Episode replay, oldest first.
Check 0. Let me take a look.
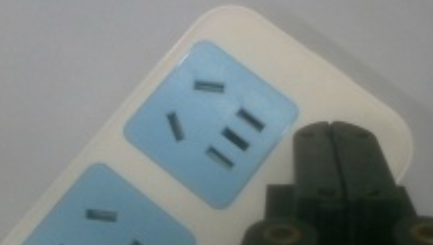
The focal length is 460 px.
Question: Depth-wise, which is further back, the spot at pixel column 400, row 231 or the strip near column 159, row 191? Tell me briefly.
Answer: Probably the strip near column 159, row 191.

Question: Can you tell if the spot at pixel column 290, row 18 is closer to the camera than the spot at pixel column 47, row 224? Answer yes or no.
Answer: no

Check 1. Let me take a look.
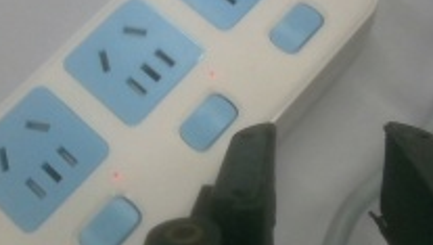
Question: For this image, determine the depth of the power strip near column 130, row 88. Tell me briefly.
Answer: 148 millimeters from the camera.

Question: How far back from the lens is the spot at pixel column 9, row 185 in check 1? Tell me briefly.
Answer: Around 144 millimeters.

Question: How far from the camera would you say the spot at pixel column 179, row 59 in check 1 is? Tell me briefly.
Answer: It's roughly 148 millimeters from the lens.

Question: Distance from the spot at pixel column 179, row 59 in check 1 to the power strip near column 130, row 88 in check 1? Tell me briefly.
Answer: Roughly 17 millimeters.

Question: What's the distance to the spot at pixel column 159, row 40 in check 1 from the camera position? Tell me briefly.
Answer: Around 151 millimeters.

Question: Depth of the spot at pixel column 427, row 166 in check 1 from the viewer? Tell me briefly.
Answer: About 78 millimeters.

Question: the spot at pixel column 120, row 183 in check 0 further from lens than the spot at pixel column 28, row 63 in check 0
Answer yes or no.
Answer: no

